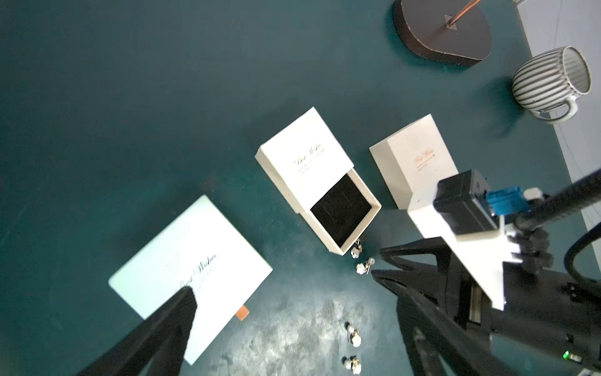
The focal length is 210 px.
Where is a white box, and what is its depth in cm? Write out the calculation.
Location: (303, 159)
Edge pixels: (282, 130), (360, 234)
Size in pixels = √((360 - 282)² + (234 - 130)²) = 130 px
Actual size ≈ 13.9 cm
Depth = focal length · actual size / size in pixels = 210 · 13.9 / 130 = 22.5 cm
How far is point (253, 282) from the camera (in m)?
0.188
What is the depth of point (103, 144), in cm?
19.7
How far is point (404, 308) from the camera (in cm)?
9.2
